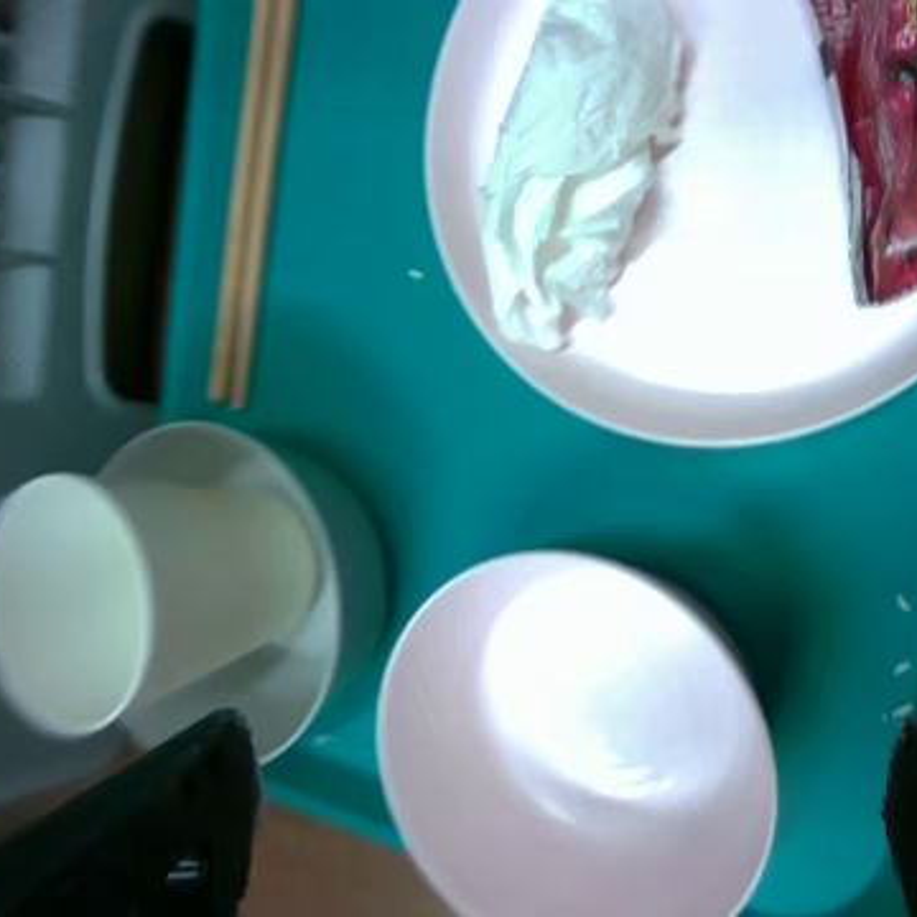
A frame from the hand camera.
How far forward along the gripper's axis does the large white plate at pixel (737, 357) sit relative to the gripper's fingertips (m)? 0.170
How far left or right of the fingertips is the large white plate at pixel (737, 357) (m)? right 0.050
How far the fingers are from the bowl at pixel (571, 729) (m)? 0.187
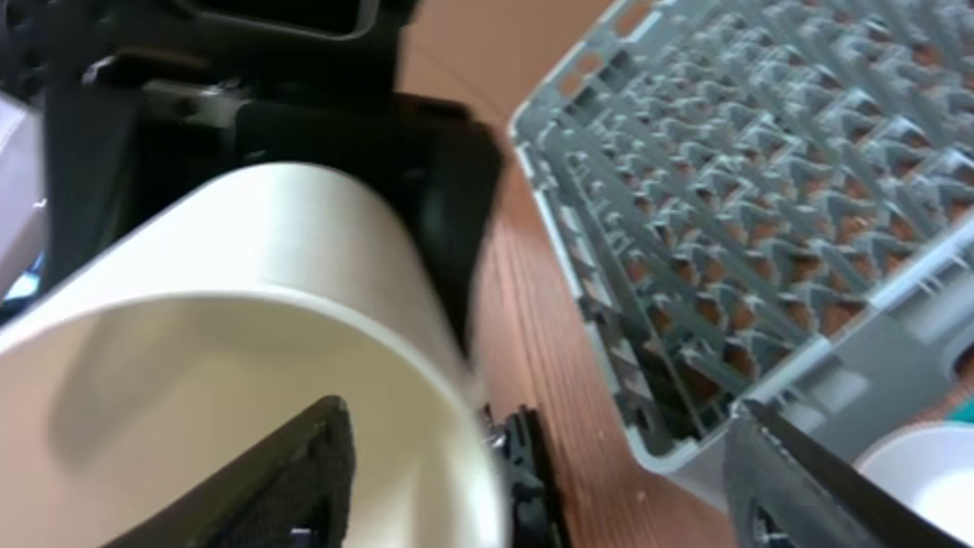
How far forward along the gripper's axis does the large white plate at pixel (973, 477) sit relative to the gripper's fingertips (m)? 0.169
How far left or right of the fingertips is the large white plate at pixel (973, 477) (m)? right 0.231
